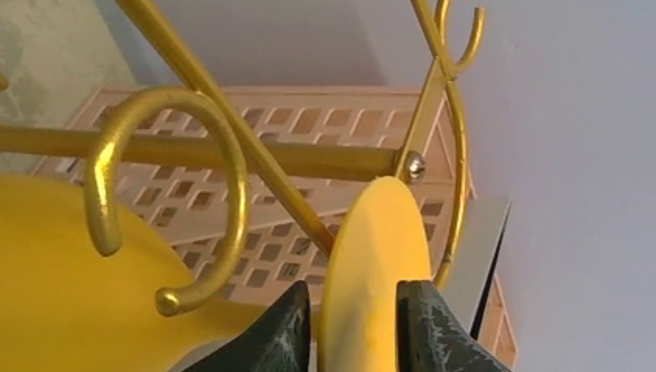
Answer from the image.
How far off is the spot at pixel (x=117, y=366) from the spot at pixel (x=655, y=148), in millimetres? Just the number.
362
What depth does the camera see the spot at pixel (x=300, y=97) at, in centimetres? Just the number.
42.9
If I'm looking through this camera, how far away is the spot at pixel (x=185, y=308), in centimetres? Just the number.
10.3
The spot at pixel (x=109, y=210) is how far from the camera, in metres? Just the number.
0.091
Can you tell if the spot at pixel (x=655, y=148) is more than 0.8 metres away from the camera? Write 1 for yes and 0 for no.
0
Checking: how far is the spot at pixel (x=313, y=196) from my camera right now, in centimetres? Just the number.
36.9
